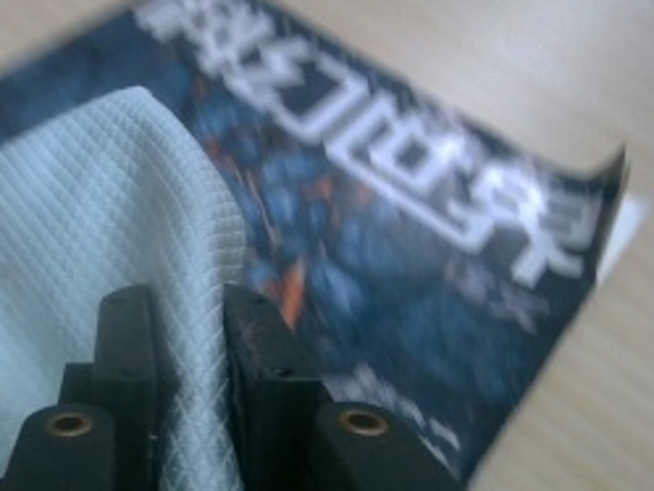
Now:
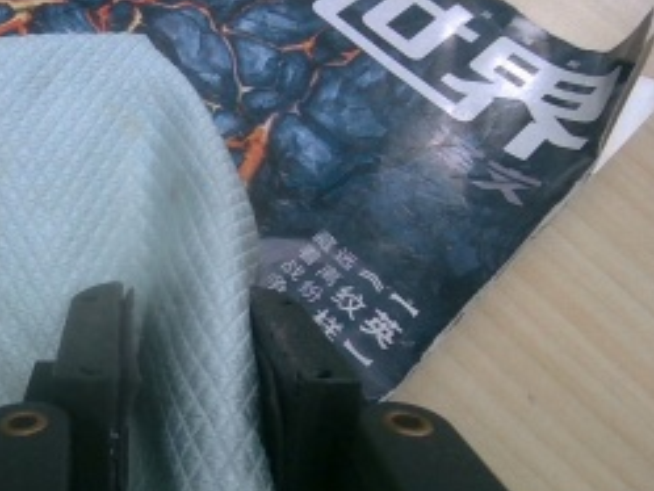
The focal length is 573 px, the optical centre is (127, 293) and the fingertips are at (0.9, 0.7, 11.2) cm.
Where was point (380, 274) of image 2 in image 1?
[419, 404]
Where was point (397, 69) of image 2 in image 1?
[407, 206]
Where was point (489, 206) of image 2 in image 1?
[507, 331]
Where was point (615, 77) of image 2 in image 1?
[600, 202]
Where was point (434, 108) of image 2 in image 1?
[444, 242]
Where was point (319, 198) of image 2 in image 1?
[356, 337]
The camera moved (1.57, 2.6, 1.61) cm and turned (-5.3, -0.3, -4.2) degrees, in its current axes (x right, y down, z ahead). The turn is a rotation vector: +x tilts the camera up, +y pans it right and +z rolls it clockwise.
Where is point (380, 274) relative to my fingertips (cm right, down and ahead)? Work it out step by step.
Same point in image 1: (419, 404)
Lens distortion: small
Without the rotation = (419, 404) rotated by (5.3, 0.3, 4.2) degrees = (411, 371)
Parallax in y = 371 - 274 = 97 px
Pixels from centre = 371 - 293 = 78 px
Depth = (focal length × move down - pixels from centre × move ahead) / parallax = (573 × 2.6 - 78 × 1.61) / 97 = (1489.8 - 125.58) / 97 = 1364.22 / 97 = 14.1 cm
Right of the camera = (x - centre x) × depth / focal length = (380 - 127) × 14.1 / 573 = 6.2 cm
Down from the camera = (y - centre y) × depth / focal length = (274 - 293) × 14.1 / 573 = -0.5 cm
Offset = (right, down, depth) - fingertips = (6.2, -0.5, 14.1) - (0.9, 0.7, 11.2) = (5.3, -1.2, 2.9) cm
Would the fingertips close on that exact spot? no
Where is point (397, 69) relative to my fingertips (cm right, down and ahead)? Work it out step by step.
Same point in image 1: (407, 206)
Lens distortion: small
Without the rotation = (407, 206) rotated by (5.3, 0.3, 4.2) degrees = (423, 172)
Parallax in y = 172 - 69 = 103 px
Pixels from centre = 172 - 293 = -121 px
Depth = (focal length × move down - pixels from centre × move ahead) / parallax = (573 × 2.6 - (-121) × 1.61) / 103 = (1489.8 - (-194.81)) / 103 = 1684.61 / 103 = 16.4 cm
Right of the camera = (x - centre x) × depth / focal length = (397 - 127) × 16.4 / 573 = 7.7 cm
Down from the camera = (y - centre y) × depth / focal length = (69 - 293) × 16.4 / 573 = -6.4 cm
Offset = (right, down, depth) - fingertips = (7.7, -6.4, 16.4) - (0.9, 0.7, 11.2) = (6.8, -7.1, 5.2) cm
Would the fingertips close on that exact spot? no
